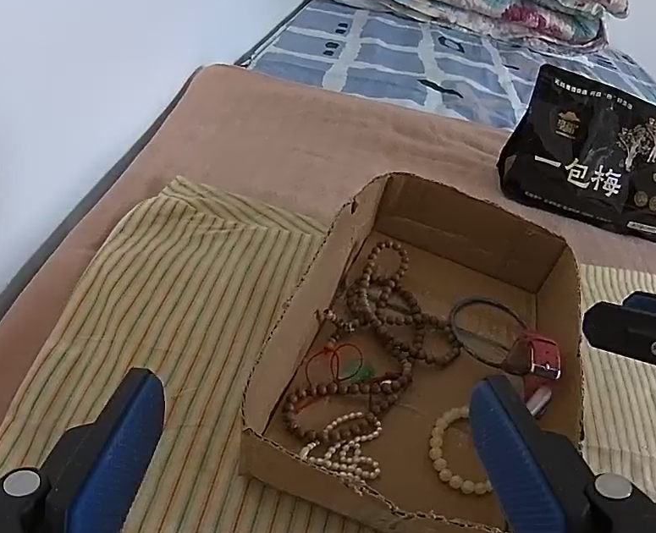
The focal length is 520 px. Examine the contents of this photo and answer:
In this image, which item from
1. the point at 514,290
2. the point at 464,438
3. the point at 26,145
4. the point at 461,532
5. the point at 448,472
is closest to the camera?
the point at 461,532

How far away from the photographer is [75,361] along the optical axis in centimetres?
30.5

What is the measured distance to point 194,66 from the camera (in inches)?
24.26

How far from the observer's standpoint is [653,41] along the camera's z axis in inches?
56.73

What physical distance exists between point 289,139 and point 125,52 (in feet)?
0.661

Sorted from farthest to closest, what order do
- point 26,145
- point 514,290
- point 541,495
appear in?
point 514,290, point 26,145, point 541,495

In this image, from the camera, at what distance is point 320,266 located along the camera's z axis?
32.6 centimetres

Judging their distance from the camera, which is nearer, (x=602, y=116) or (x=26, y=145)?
(x=26, y=145)

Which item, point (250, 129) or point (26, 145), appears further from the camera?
point (250, 129)

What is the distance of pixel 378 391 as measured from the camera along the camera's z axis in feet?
1.030

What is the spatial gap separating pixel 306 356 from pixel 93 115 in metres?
0.285

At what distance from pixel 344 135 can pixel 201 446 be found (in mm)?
402

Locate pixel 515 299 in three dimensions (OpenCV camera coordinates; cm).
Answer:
(15.5, 2.8, 41.1)

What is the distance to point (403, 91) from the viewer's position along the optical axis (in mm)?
741

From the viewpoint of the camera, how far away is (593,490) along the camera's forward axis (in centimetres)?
7.2

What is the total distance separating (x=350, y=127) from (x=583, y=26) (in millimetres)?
892

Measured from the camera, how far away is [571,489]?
0.073 meters

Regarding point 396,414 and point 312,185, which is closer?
point 396,414

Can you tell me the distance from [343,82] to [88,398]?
604mm

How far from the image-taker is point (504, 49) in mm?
1099

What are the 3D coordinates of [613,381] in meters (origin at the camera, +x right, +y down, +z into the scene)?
(0.225, 0.092, 0.362)

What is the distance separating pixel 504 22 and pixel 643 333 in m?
1.172

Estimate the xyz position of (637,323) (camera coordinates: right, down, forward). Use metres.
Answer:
(0.121, 0.023, 0.177)
